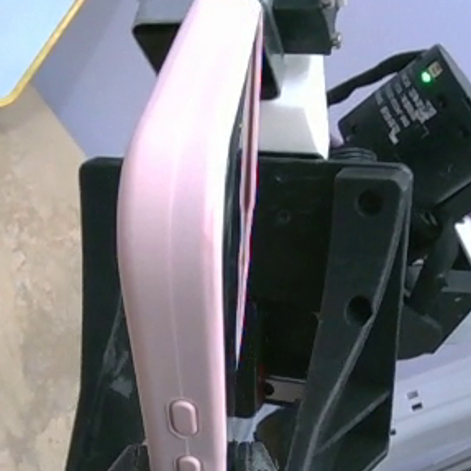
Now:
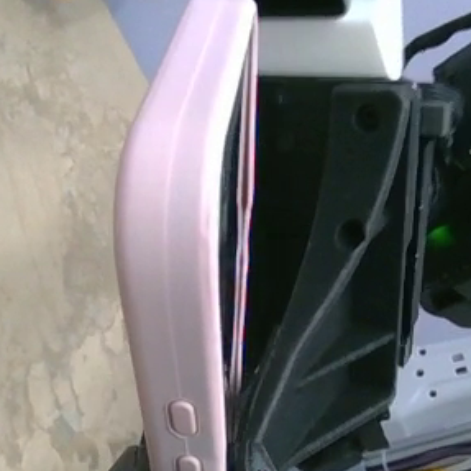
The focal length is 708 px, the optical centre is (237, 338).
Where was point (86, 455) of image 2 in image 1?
out of view
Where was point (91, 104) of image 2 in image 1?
[39, 199]
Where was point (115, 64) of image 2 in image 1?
[62, 159]
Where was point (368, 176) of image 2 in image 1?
moved
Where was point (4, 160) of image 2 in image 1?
out of view
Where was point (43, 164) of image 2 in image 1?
out of view
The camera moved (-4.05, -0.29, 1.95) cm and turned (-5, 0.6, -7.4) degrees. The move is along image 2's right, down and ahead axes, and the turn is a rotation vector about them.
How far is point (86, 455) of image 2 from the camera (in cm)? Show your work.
Same point in image 1: out of view, so can't triangulate
Depth ≈ 46.8 cm
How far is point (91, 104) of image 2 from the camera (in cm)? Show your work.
Same point in image 1: (39, 199)
Lens distortion: small
With the camera's turn undone = (39, 199) rotated by (5, -0.6, 7.4) degrees = (50, 107)
Shift in x = 50 - 91 = -41 px
Pixels from centre = 50 - 237 = -187 px
Depth = (focal length * move right - pixels from centre * move ahead) / shift = (708 * (-4.05) - (-187) * 1.95) / (-41) = (-2867.4 - (-364.65)) / (-41) = -2502.75 / (-41) = 61.0 cm
